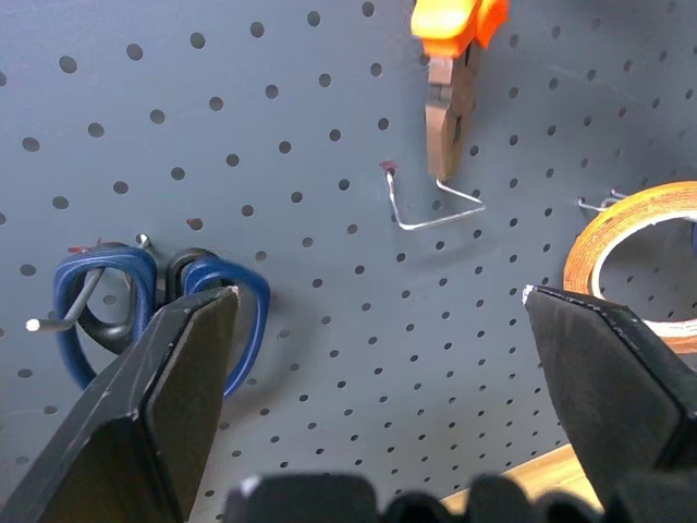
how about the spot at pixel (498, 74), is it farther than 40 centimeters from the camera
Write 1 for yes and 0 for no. 0
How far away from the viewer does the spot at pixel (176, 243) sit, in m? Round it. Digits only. 0.21
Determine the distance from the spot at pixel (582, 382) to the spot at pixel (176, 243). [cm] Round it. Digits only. 19
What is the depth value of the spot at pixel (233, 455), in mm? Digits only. 279
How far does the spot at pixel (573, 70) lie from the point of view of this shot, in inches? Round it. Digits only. 10
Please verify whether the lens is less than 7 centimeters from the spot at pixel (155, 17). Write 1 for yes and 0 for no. 0
